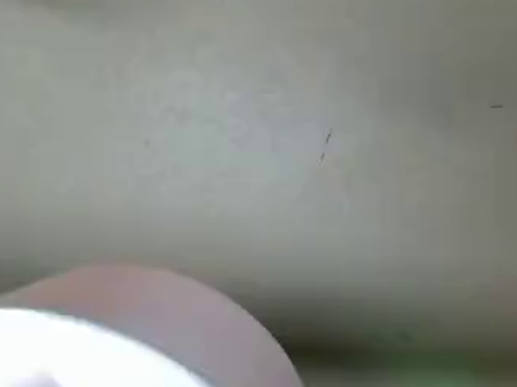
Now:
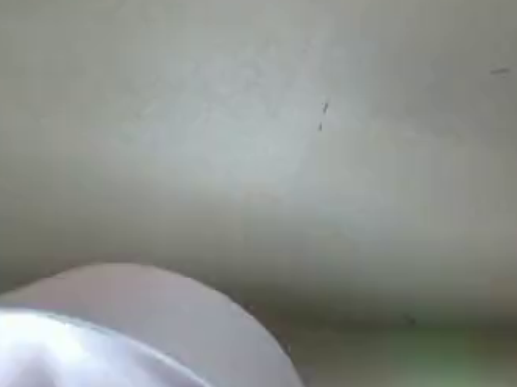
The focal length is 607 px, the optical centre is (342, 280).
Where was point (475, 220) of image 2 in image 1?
[470, 245]
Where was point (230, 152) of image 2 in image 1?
[235, 178]
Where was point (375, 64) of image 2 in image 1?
[376, 100]
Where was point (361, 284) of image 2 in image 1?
[357, 303]
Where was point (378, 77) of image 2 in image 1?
[379, 111]
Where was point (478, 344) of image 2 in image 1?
[470, 361]
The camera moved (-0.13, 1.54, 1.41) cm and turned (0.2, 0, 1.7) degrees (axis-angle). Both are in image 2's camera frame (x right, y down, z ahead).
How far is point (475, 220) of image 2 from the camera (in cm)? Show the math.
Same point in image 1: (470, 245)
Lens distortion: small
With the camera's turn undone = (470, 245) rotated by (-0.2, 0, -1.7) degrees = (469, 243)
Shift in y = 243 - 220 = 23 px
Pixels from centre = 243 - 280 = -37 px
Depth = (focal length * move down - pixels from centre * move ahead) / shift = (607 * 1.54 - (-37) * 1.41) / 23 = (934.78 - (-52.17)) / 23 = 986.95 / 23 = 42.9 cm
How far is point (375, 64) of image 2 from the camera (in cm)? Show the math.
Same point in image 1: (376, 100)
Lens distortion: small
With the camera's turn undone = (376, 100) rotated by (-0.2, 0, -1.7) degrees = (371, 101)
Shift in y = 101 - 64 = 37 px
Pixels from centre = 101 - 280 = -179 px
Depth = (focal length * move down - pixels from centre * move ahead) / shift = (607 * 1.54 - (-179) * 1.41) / 37 = (934.78 - (-252.39)) / 37 = 1187.17 / 37 = 32.1 cm
